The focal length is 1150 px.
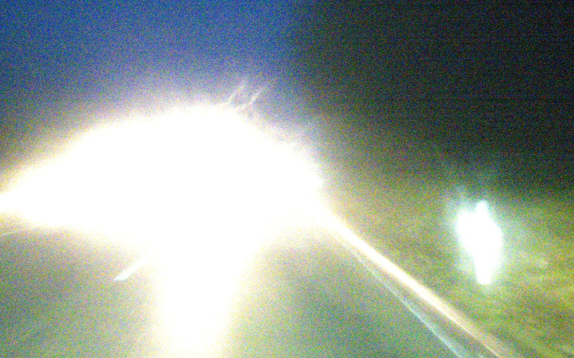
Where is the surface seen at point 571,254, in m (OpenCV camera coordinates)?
(3.17, 0.83, 12.83)

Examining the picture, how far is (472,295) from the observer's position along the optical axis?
39.6 ft

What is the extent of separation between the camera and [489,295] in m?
12.3

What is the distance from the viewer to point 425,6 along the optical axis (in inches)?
1465

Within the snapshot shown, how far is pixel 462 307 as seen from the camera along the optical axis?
1276 centimetres

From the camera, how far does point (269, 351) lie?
935 cm

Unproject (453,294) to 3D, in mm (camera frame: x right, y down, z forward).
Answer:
(1884, 1300, 12999)

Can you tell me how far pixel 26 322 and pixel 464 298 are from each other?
4.53 meters

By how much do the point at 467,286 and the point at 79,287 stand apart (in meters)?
4.57

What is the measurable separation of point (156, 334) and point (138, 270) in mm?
5926

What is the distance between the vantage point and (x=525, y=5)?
2526 cm

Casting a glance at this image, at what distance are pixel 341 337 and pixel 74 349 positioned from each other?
2.42 m

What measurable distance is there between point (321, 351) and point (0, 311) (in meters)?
3.76

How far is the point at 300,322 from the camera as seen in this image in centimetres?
1094

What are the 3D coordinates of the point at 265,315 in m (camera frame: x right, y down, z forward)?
(-0.21, 1.34, 11.29)

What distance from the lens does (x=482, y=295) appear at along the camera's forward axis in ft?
40.7

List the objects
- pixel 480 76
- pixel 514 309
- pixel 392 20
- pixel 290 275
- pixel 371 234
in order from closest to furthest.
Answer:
1. pixel 514 309
2. pixel 290 275
3. pixel 371 234
4. pixel 480 76
5. pixel 392 20

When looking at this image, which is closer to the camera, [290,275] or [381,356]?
[381,356]

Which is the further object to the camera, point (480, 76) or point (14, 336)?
point (480, 76)

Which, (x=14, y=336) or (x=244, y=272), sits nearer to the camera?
(x=14, y=336)

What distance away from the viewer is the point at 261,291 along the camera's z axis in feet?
45.5

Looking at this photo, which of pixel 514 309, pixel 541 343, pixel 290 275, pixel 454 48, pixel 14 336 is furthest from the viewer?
pixel 454 48

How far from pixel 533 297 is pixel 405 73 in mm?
37626
